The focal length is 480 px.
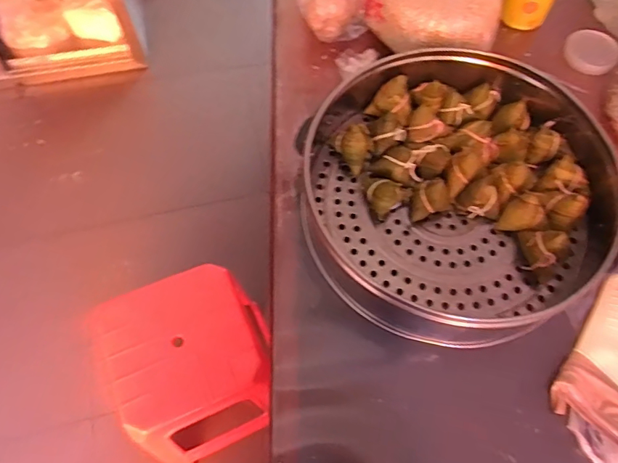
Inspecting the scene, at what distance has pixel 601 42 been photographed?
88.9 centimetres

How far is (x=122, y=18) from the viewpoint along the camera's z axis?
1805 mm

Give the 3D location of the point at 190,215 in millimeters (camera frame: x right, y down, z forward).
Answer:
(-378, -52, 1563)

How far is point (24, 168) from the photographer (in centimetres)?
171.6

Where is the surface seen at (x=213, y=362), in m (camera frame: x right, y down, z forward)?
(-0.188, 0.259, 0.956)

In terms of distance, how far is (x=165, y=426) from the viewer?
3.049 feet

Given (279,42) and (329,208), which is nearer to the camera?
(329,208)

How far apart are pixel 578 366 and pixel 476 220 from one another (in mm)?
258

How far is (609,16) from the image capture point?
94.3cm

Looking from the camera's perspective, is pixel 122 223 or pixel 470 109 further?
pixel 122 223

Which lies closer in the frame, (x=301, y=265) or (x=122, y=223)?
(x=301, y=265)

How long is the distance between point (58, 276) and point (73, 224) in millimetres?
189

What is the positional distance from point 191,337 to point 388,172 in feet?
1.707

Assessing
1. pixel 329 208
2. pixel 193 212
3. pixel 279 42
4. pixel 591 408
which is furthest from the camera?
pixel 193 212

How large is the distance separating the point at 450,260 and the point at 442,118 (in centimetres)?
25.1

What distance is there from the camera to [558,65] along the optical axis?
92.1 cm

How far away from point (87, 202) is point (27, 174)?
0.245m

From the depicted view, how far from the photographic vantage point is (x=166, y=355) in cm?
95.9

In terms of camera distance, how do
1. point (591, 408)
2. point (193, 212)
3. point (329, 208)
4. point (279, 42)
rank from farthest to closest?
point (193, 212) > point (279, 42) > point (329, 208) > point (591, 408)

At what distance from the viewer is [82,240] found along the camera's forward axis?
1.572 m

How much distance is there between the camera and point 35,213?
5.336 ft

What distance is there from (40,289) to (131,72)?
91.9 centimetres

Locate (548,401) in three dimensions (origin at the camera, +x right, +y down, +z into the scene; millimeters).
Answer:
(328, 233, 634)
